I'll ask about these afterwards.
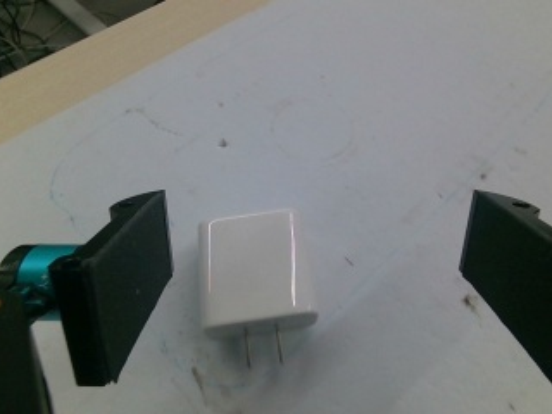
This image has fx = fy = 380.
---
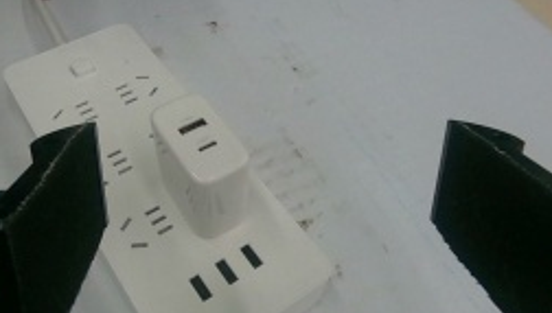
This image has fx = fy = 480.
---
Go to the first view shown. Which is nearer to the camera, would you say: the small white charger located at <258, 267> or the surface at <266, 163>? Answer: The small white charger located at <258, 267> sits closer.
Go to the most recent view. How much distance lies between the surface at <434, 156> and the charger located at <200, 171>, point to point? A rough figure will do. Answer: About 17 cm apart.
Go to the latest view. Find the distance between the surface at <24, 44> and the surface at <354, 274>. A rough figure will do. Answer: About 27 cm.
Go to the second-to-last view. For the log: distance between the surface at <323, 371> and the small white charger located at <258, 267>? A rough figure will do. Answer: My estimate is 5 cm.
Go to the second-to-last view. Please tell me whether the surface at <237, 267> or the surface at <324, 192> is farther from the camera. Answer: That's the surface at <324, 192>.
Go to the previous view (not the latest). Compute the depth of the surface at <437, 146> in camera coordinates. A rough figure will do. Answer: About 22 cm from the camera.
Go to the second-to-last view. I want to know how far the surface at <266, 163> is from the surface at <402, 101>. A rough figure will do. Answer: Estimated: 10 cm.
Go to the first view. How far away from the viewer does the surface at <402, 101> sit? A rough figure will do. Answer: About 24 cm.
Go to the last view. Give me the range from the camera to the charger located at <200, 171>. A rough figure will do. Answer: Close to 19 cm.
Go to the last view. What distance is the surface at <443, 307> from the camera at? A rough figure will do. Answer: I'd estimate 24 cm.
